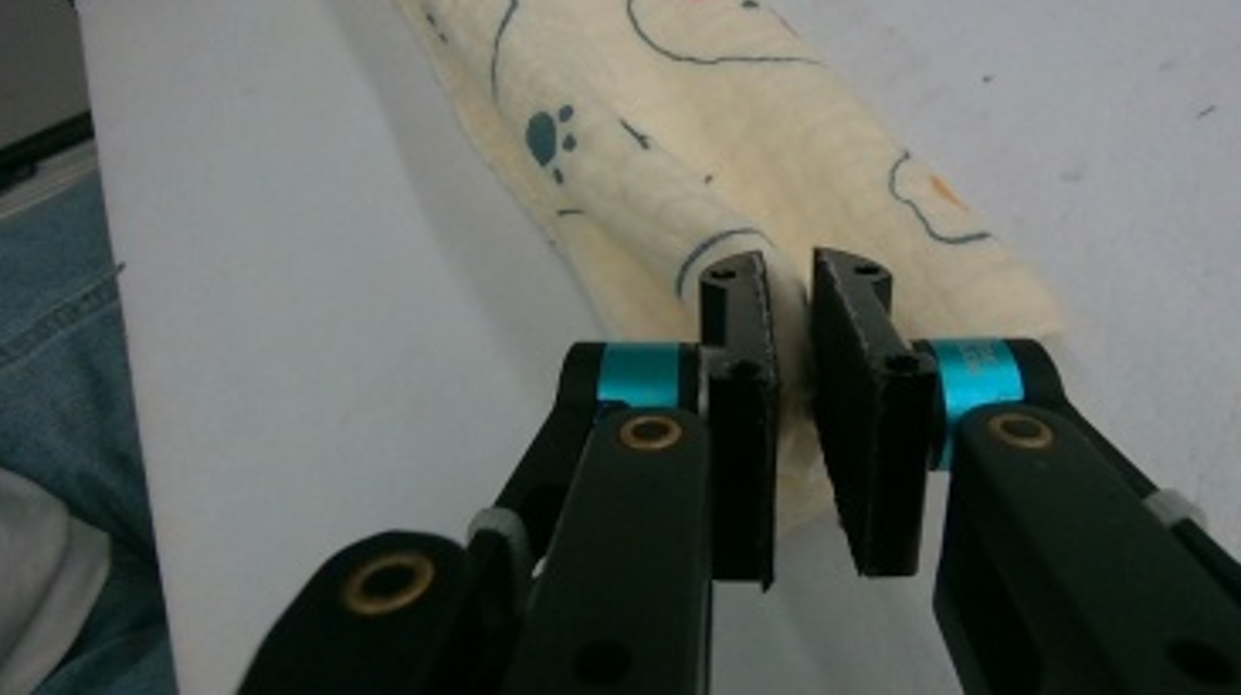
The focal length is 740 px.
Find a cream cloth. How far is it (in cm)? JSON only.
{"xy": [666, 123], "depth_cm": 16.0}
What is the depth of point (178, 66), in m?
0.22
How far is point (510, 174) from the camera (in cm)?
17.1
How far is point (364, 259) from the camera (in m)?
0.17
